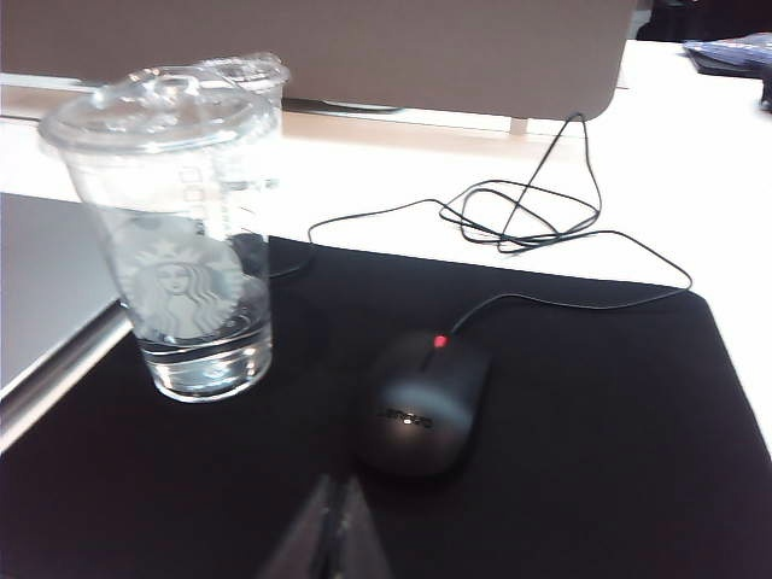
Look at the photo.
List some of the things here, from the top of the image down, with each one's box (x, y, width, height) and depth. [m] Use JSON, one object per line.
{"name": "clear plastic cup", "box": [197, 52, 94, 136], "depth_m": 0.474}
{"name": "clear plastic cup", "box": [39, 68, 240, 334], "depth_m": 0.214}
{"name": "silver laptop", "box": [0, 193, 129, 259], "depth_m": 0.328}
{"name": "black mouse pad", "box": [0, 248, 772, 331], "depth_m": 0.275}
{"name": "black computer mouse", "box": [352, 332, 138, 144], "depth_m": 0.250}

